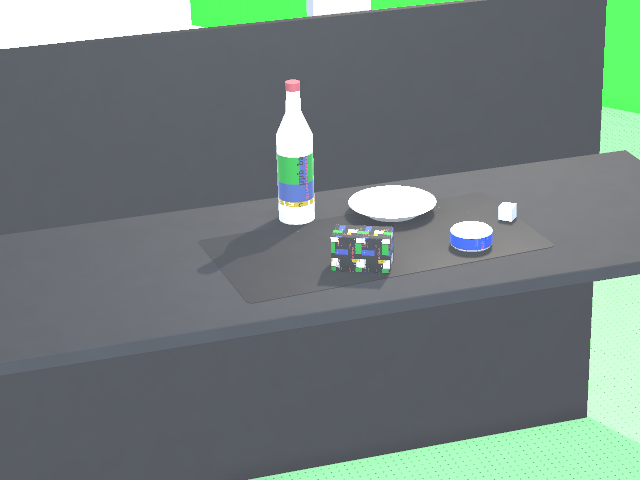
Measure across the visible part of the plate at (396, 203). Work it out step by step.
Actual size ≈ 18.5 cm
Endpoints: (348, 203), (435, 203)
Size in the image = 435 - 348 = 87 px
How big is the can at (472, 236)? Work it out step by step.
Actual size ≈ 8.4 cm
Endpoints: (450, 236), (492, 236)
Size in the image = 492 - 450 = 42 px
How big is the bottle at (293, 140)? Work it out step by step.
Actual size ≈ 30.7 cm
Endpoints: (292, 80), (296, 224)
Size in the image = √((296 - 292)² + (224 - 80)²) = 144 px
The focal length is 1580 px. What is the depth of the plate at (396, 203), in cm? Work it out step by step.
Depth = focal length · actual size / size in the image = 1580 · 18.5 / 87 = 336.0 cm
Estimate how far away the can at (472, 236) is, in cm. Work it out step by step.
Depth = focal length · actual size / size in the image = 1580 · 8.4 / 42 = 316.0 cm
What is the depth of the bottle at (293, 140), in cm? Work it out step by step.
Depth = focal length · actual size / size in the image = 1580 · 30.7 / 144 = 336.8 cm
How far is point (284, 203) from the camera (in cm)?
329.5
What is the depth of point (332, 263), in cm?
307.9
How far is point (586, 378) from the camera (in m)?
4.077
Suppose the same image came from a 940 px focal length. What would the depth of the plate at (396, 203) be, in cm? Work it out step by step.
Depth = focal length · actual size / size in the image = 940 · 18.5 / 87 = 199.9 cm
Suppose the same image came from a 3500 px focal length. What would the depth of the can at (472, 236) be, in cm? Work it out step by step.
Depth = focal length · actual size / size in the image = 3500 · 8.4 / 42 = 700.0 cm
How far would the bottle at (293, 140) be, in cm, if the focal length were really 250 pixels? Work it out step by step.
Depth = focal length · actual size / size in the image = 250 · 30.7 / 144 = 53.3 cm
